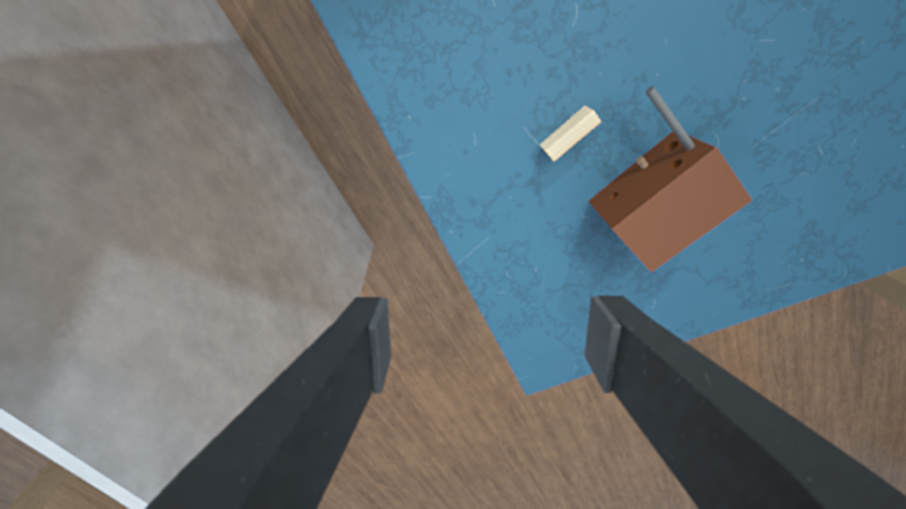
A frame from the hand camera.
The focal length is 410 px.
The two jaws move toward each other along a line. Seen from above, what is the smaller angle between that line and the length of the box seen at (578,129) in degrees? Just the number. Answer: 42
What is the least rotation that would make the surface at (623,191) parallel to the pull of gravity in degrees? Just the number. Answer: 1
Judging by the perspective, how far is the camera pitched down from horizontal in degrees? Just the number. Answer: 60
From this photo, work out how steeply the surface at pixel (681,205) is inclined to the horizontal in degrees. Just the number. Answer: 0
